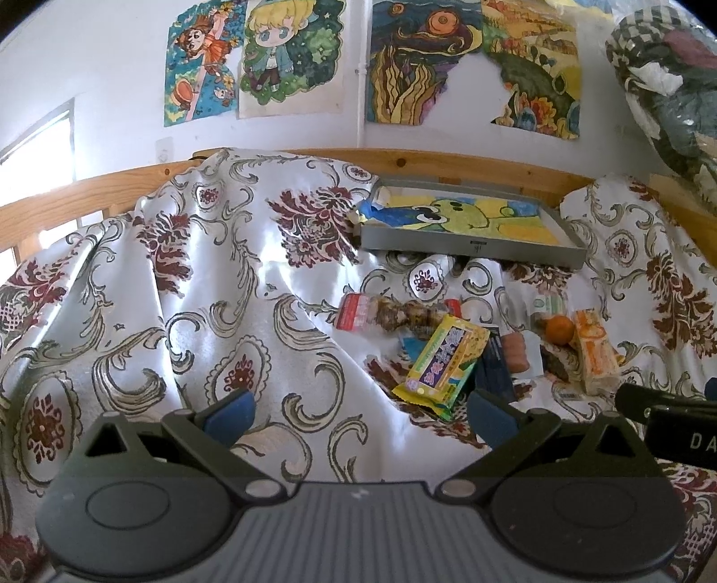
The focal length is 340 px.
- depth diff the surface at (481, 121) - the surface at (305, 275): 229 mm
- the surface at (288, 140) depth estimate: 701 mm
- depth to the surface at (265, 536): 45 mm
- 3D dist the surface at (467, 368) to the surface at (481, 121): 622 mm
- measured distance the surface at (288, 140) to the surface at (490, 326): 629 mm
